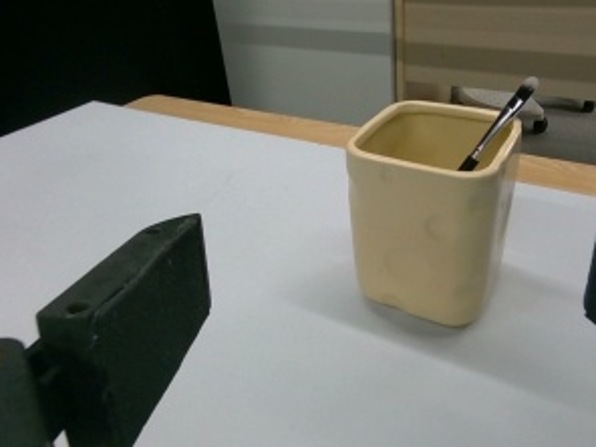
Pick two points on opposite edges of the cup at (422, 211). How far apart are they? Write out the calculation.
Physical size ≈ 12.5 cm
Opposite edges: (408, 310), (439, 105)
Size in the image = √((439 − 408)² + (310 − 105)²) = 207 px
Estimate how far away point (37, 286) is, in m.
0.314
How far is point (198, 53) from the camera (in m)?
1.548
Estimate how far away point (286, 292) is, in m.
0.292
